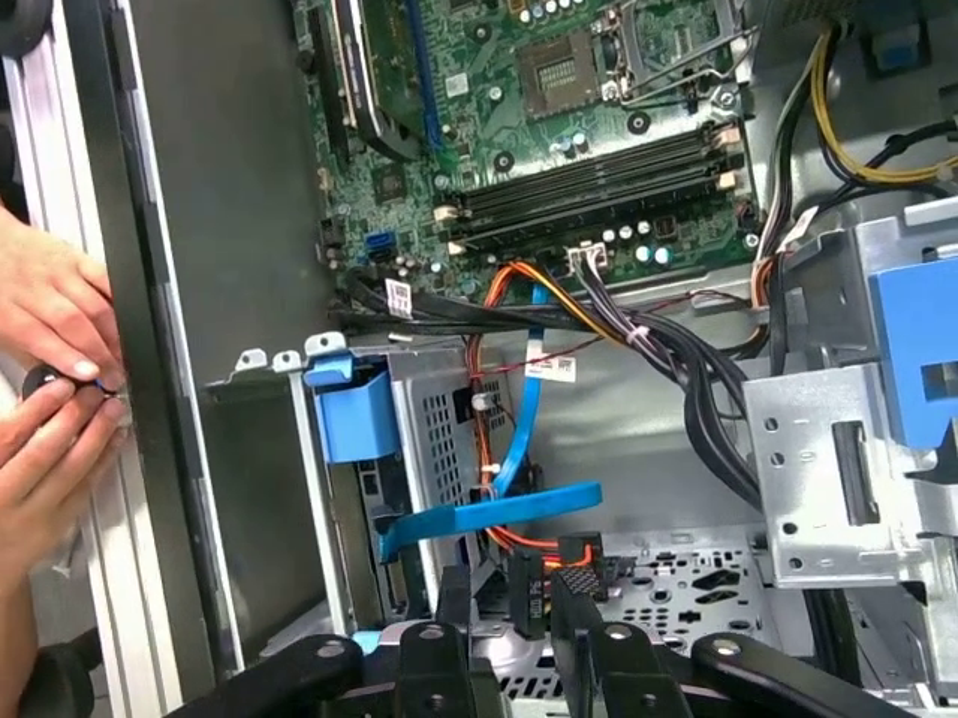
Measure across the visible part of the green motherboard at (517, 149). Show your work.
Actual span ~ 24.9 cm
Endpoints: (318, 149), (746, 149)
Span in pixels = 746 - 318 = 428 px
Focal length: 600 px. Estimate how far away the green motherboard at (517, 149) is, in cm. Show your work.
Depth = focal length * actual span / span in pixels = 600 * 24.9 / 428 = 34.9 cm
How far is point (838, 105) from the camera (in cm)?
28.6
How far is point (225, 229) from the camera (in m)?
0.271
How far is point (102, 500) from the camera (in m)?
0.482
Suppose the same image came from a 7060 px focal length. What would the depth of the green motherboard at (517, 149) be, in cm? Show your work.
Depth = focal length * actual span / span in pixels = 7060 * 24.9 / 428 = 410.7 cm
